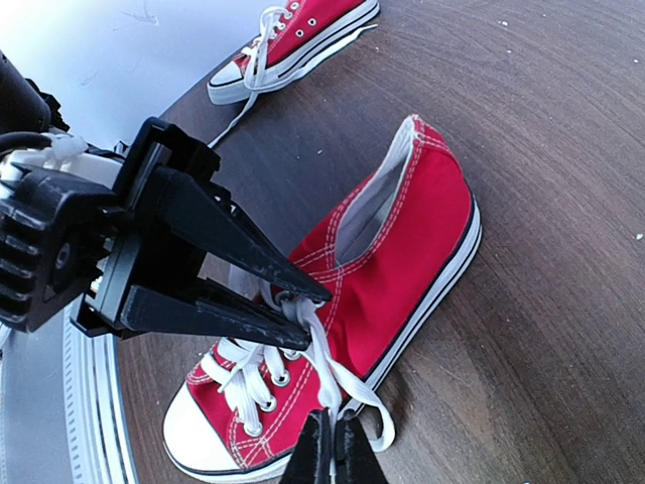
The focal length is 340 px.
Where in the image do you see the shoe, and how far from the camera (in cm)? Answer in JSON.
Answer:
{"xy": [351, 338], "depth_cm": 16.6}

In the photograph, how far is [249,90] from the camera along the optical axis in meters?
0.358

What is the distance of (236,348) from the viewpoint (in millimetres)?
172

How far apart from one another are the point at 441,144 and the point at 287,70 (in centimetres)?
26.8

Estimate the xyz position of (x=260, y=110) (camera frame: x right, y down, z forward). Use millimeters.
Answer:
(-78, -149, 372)

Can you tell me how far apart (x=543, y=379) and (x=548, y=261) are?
0.066 m

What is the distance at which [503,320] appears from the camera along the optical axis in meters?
0.166

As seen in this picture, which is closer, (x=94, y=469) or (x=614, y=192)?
(x=614, y=192)

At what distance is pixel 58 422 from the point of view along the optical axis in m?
0.294

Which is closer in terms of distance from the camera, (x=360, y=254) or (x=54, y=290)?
(x=54, y=290)

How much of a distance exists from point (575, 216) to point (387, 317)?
0.131 m

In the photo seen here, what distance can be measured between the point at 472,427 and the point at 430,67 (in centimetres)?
29.1

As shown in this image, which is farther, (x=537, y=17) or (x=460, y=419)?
(x=537, y=17)

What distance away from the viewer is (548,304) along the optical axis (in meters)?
0.157

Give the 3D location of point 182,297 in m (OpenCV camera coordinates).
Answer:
(-0.058, 0.023, 0.128)

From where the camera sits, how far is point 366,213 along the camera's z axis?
177 mm

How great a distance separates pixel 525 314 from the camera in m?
0.161

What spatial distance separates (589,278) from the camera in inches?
5.93
